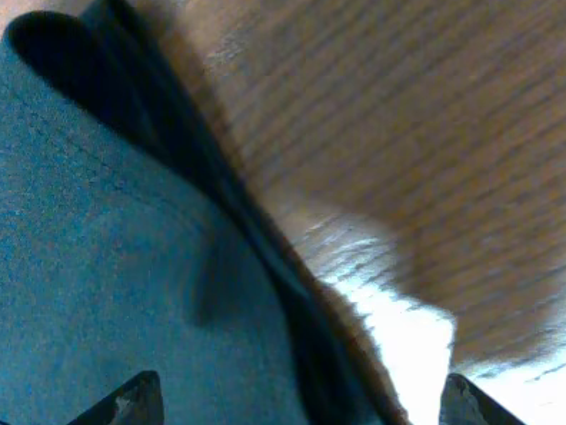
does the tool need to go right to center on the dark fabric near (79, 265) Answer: no
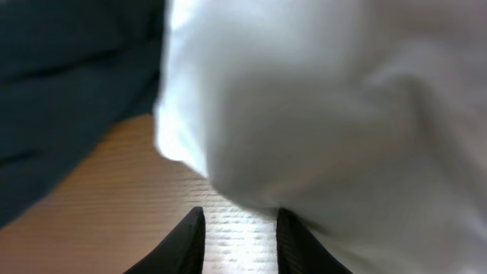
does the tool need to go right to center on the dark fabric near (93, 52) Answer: no
